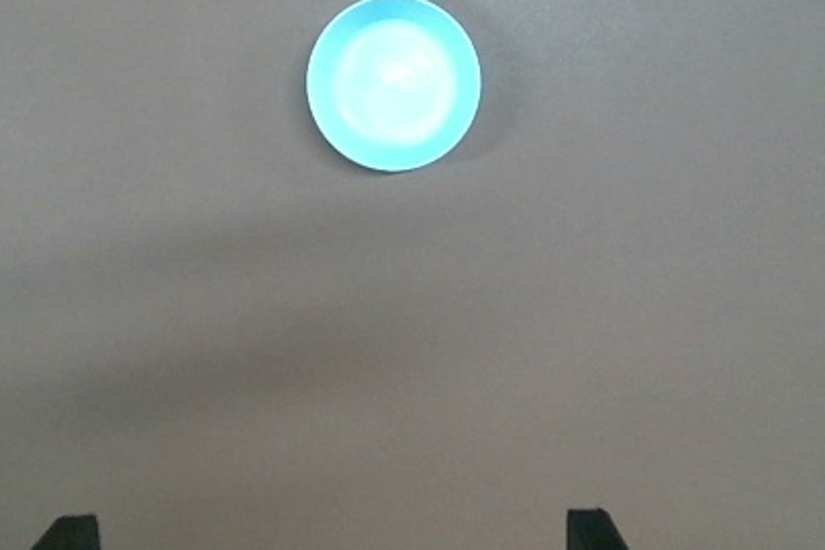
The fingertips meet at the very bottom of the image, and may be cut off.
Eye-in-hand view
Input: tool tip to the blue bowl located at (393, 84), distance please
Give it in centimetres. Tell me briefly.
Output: About 45.0 centimetres.
